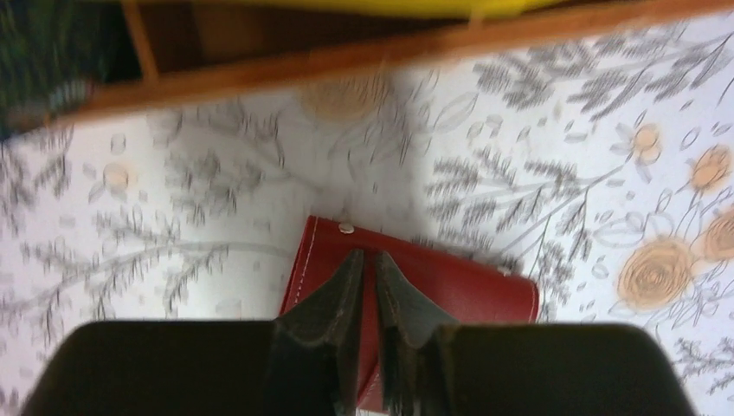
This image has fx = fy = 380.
Estimate the true distance between the spot at (423, 140) and the spot at (339, 276). Use a full sentence. The distance of the spot at (423, 140) from the spot at (339, 276) is about 71 mm.
Estimate the true distance between the spot at (238, 310) and the spot at (511, 81). Use a full sentence. The distance of the spot at (238, 310) from the spot at (511, 81) is about 153 mm.
Estimate the true distance between the spot at (157, 228) and the spot at (655, 100). Use a full sentence. The distance of the spot at (157, 228) from the spot at (655, 100) is about 218 mm.
